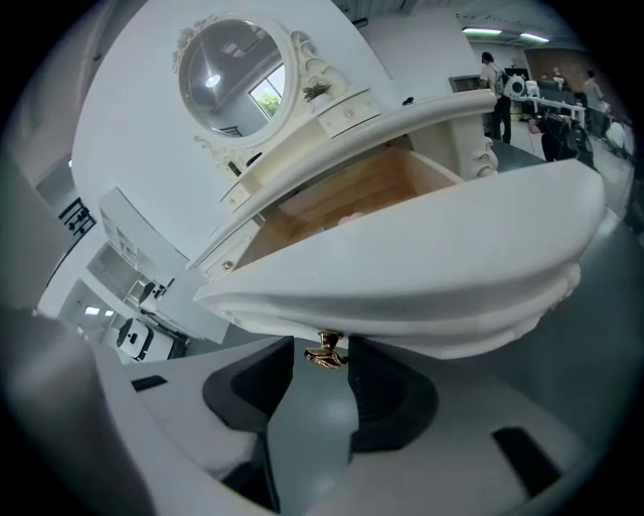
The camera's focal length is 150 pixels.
> Could you estimate how far pixel (242, 200) is from the camera, in mm? Roughly is fine. Number only.
579
> What margin of depth does pixel (213, 321) have over pixel (294, 120), in mm? Roughly is fine. Number only.
919
> Guess how far pixel (202, 249) is from the lens. [mm] Roughly is fine. Number only.
400
> So how far away from us is pixel (242, 185) in this picture, in mm? Roughly is fine. Number only.
538
> Now find how far pixel (242, 185) is from pixel (242, 200). [mm] Roughly is fine. Number only.
63
